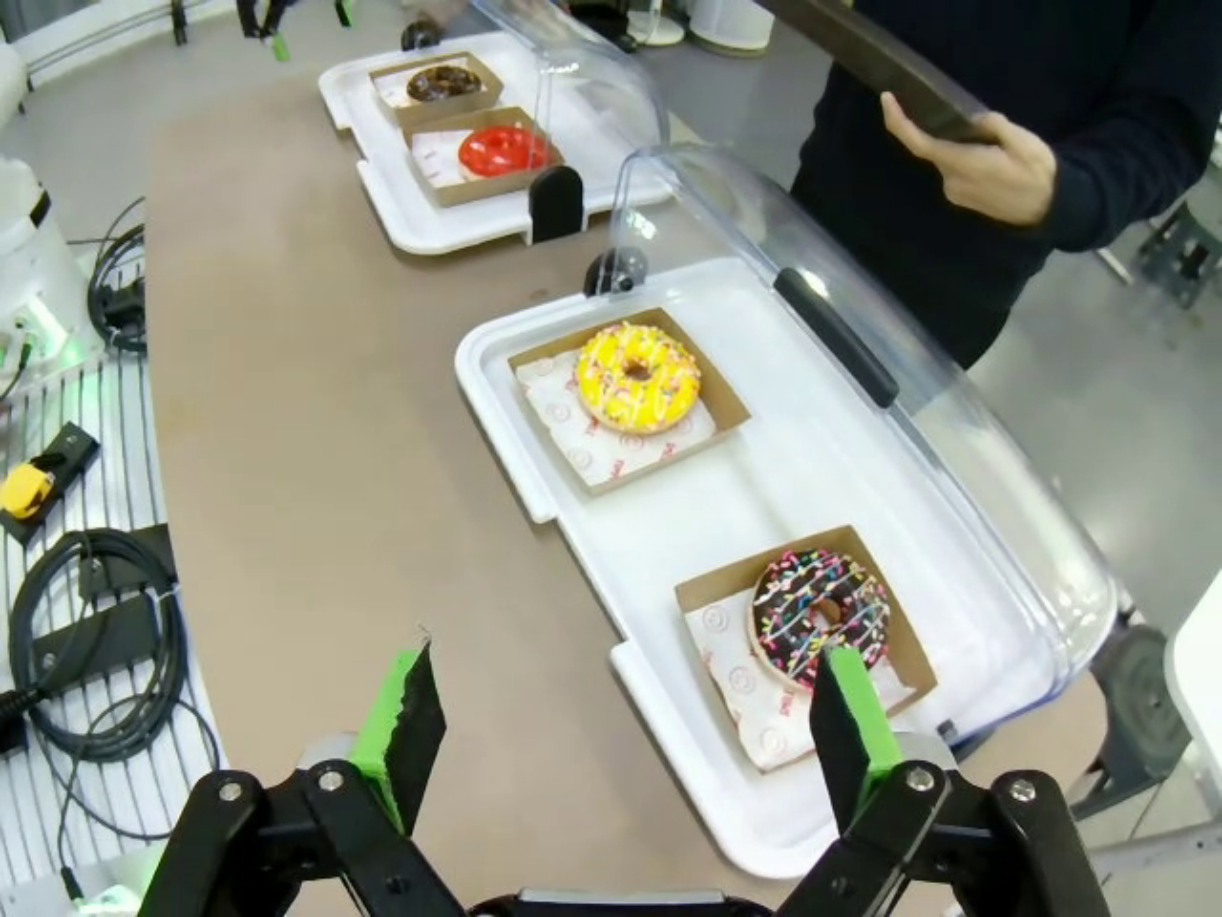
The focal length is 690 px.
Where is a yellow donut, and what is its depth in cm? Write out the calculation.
Location: (638, 381)
Edge pixels: (593, 336), (678, 421)
Apparent size = sqrt((678 - 593)**2 + (421 - 336)**2) = 120 px
Physical size ~ 9.5 cm
Depth = focal length * physical size / apparent size = 690 * 9.5 / 120 = 54.6 cm
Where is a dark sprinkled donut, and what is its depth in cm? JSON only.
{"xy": [447, 81], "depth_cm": 74.2}
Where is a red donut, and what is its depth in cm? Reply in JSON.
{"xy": [493, 151], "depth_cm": 65.8}
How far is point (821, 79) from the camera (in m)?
2.915
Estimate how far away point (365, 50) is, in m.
2.595
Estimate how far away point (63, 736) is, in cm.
45.8
